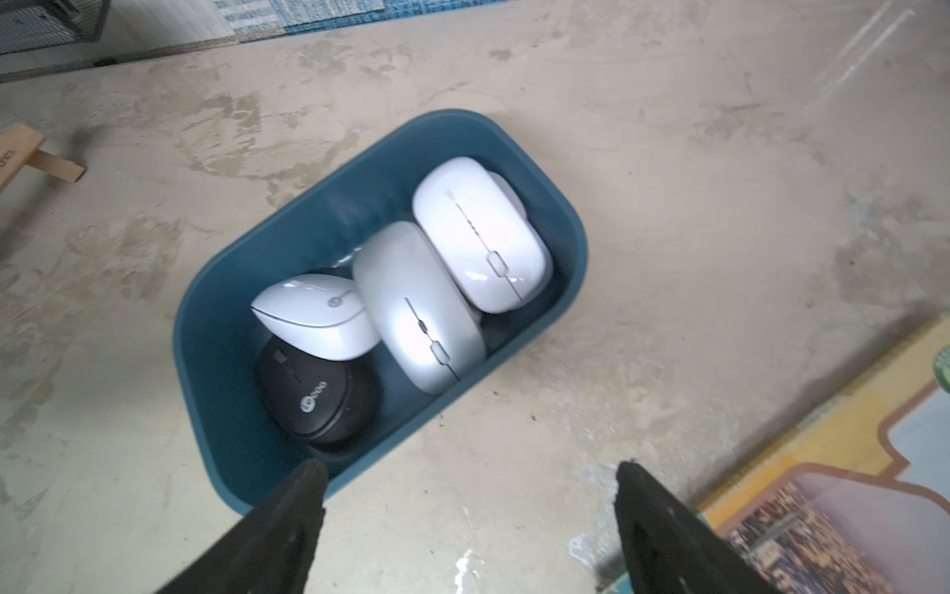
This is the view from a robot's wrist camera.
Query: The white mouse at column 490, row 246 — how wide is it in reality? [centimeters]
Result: 6.3
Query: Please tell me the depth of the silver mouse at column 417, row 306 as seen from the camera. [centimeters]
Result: 21.1
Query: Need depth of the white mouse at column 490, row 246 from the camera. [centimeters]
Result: 21.4
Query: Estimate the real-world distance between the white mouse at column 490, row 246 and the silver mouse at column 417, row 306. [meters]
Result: 0.058
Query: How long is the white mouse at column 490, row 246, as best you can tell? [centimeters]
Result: 10.6
